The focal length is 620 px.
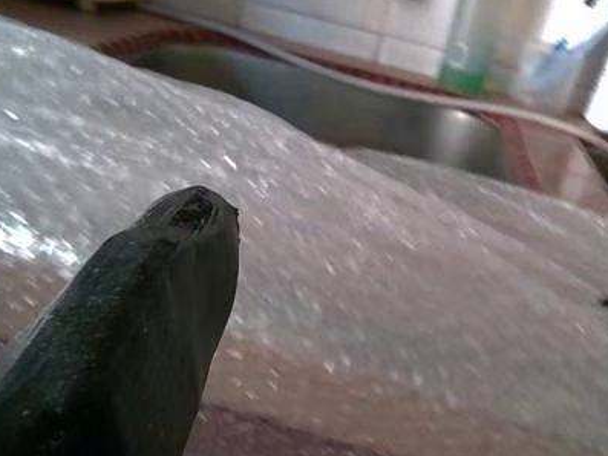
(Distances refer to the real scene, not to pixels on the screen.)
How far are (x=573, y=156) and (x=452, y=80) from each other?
0.640ft

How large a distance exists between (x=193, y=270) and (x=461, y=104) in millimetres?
648

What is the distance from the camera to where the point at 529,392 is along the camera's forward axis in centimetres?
25.2

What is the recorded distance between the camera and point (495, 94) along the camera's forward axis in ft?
2.491

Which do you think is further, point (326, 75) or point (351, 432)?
point (326, 75)

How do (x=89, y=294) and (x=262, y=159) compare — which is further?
(x=262, y=159)

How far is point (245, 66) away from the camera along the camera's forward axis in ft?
2.403

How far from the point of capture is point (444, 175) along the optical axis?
387mm

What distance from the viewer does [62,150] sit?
319mm

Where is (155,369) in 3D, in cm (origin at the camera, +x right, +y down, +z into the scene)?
(-1.7, 1.6, 7.2)

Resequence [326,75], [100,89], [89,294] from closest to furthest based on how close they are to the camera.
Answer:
1. [89,294]
2. [100,89]
3. [326,75]

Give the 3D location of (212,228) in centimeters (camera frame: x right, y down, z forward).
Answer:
(-1.3, 0.0, 9.1)

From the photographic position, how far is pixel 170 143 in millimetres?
338

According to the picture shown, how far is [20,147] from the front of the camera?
31.6 cm

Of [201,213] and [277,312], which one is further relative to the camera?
[277,312]

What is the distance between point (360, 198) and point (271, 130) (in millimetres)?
80

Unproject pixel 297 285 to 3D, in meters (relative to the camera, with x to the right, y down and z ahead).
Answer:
(-0.003, 0.025, 0.275)

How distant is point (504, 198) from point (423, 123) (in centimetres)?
34.6

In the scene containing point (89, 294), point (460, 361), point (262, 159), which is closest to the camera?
point (89, 294)

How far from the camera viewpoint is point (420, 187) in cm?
35.4

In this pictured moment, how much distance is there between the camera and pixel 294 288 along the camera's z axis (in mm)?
274

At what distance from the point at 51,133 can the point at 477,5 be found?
1.718ft

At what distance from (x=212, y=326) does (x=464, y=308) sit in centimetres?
19.8
